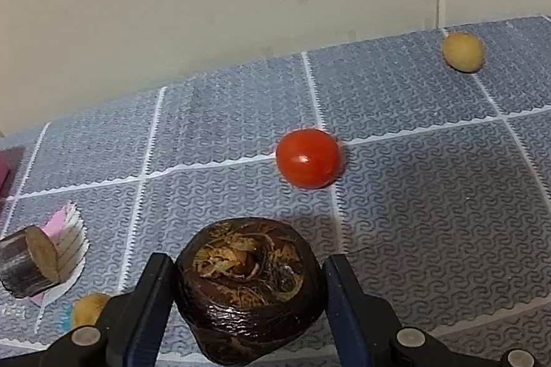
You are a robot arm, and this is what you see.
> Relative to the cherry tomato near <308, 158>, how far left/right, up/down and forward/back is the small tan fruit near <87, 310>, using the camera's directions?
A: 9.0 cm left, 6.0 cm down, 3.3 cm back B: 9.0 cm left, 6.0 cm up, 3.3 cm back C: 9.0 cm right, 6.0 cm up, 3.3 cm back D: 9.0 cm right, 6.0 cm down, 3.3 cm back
A
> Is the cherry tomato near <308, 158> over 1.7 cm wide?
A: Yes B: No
A
